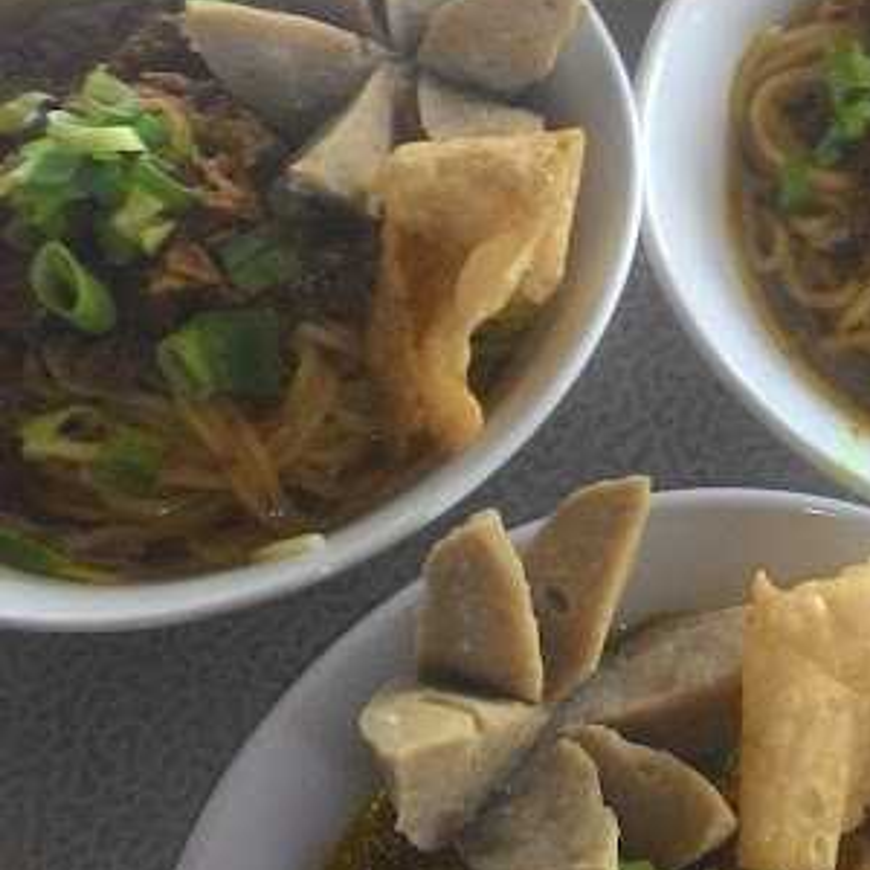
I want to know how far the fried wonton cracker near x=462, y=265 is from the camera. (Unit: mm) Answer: 603
